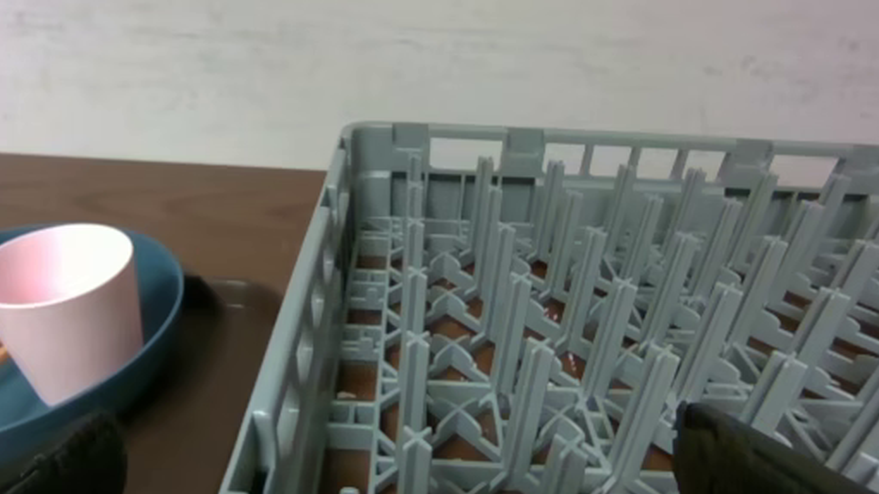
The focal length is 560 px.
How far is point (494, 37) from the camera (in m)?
0.528
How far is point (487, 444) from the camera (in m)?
0.288
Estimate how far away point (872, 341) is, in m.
0.378
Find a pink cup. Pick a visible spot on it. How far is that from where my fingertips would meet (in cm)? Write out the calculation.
Where the fingertips would meet: at (386, 457), depth: about 9.5 cm
Pink cup: at (54, 281), depth: about 31.0 cm
Ahead = object depth - fingertip depth = 31.0 - 9.5 = 21.5 cm
Right of the fingertips: about -18.6 cm
Down from the fingertips: about -1.9 cm
Distance = sqrt(ahead^2 + right^2 + down^2) = sqrt(21.5^2 + (-18.6)^2 + (-1.9)^2) = 28.5 cm
